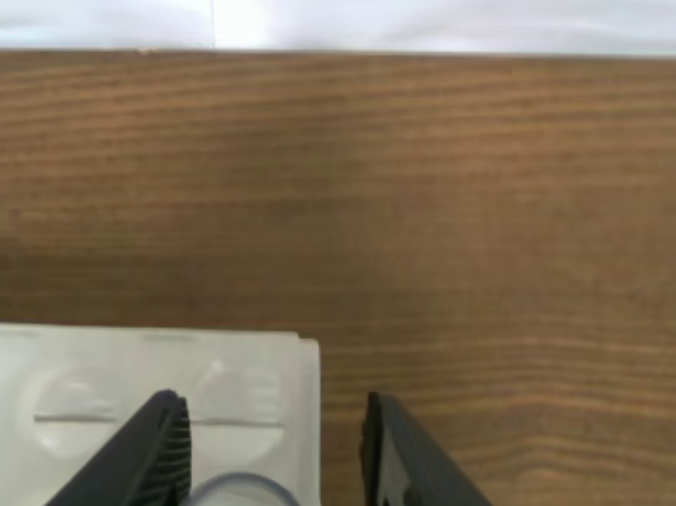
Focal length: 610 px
In this image, the depth of point <361, 35> is roughly 26.9 centimetres.
The camera's distance to point <549, 378> is greater than its distance to point <17, 337> by 11.5 centimetres.
Of point <651, 162> and point <70, 177>, the one nearer the lens is point <70, 177>.
The estimated depth of point <634, 4> from the camera is 26.8 centimetres.
Judging by eye, point <185, 91> is 25.7 centimetres from the camera.
